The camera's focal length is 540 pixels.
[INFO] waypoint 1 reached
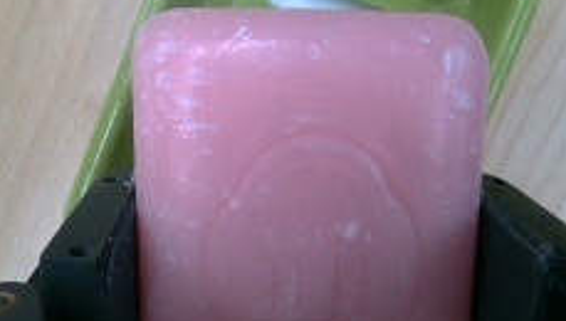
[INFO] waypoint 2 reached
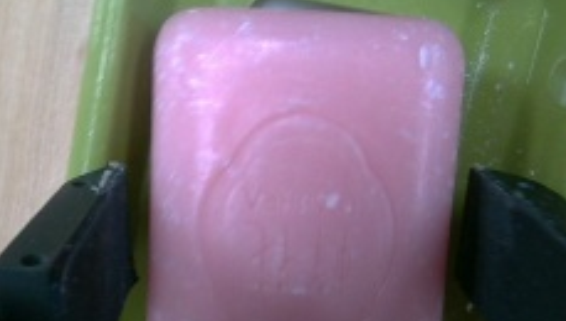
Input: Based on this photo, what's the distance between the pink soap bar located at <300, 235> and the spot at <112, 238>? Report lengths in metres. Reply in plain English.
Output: It comes to 0.030 m.
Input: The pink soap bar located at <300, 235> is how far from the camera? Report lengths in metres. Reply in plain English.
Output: 0.081 m from the camera.
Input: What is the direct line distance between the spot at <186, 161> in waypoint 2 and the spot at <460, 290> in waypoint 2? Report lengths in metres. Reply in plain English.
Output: About 0.057 m apart.
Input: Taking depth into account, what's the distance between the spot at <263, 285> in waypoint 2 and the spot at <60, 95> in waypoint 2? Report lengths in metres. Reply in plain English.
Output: 0.081 m or so.
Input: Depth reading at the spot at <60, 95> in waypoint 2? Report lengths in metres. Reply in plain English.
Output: About 0.131 m from the camera.
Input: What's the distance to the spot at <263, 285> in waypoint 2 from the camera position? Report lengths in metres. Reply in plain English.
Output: Approximately 0.081 m.
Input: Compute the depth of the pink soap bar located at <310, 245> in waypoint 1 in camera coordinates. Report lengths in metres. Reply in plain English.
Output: It's 0.080 m away.
